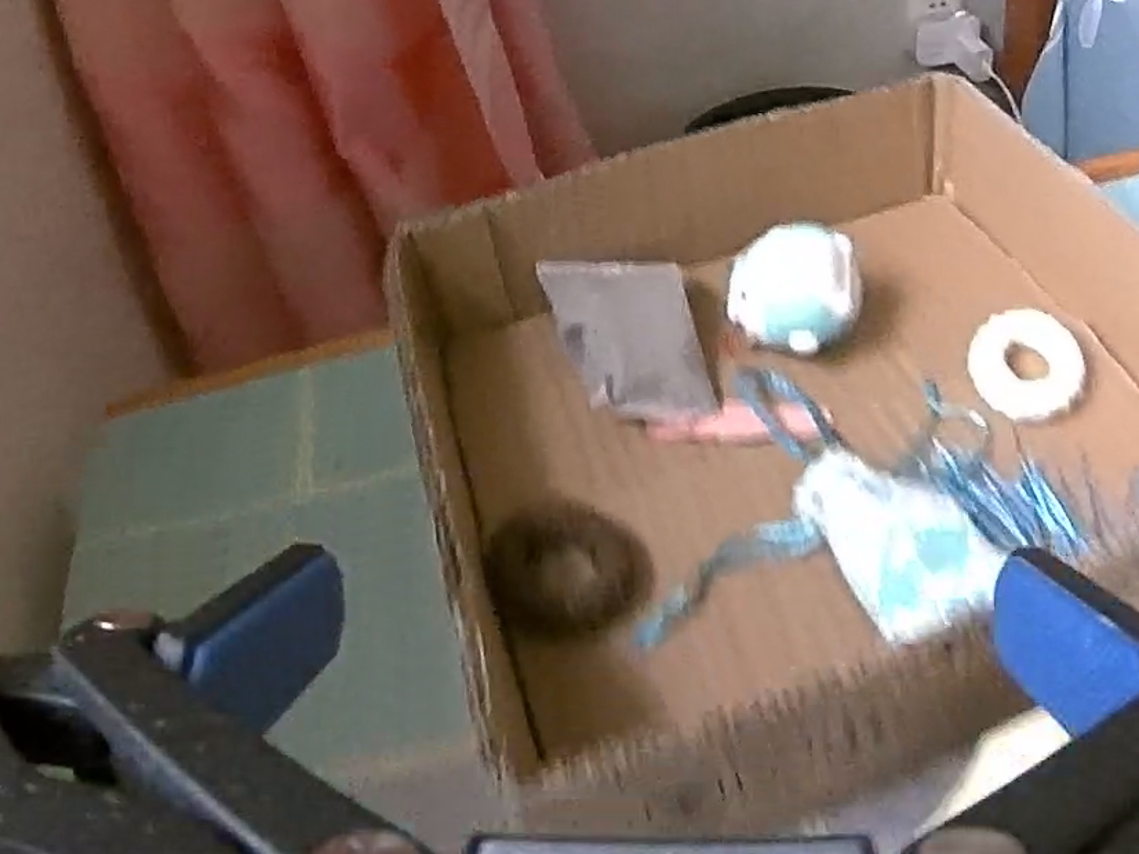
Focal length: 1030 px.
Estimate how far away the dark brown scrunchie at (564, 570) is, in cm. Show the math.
Physical span ≈ 4.4 cm
Opposite edges: (535, 514), (601, 632)
Span in the image = √((601 − 535)² + (632 − 514)²) = 135 px
Distance from the camera = focal length × physical span / span in the image = 1030 × 4.4 / 135 = 33.6 cm
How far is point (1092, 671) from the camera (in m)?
0.105
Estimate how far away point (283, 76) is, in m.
0.632
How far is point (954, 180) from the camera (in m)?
0.462
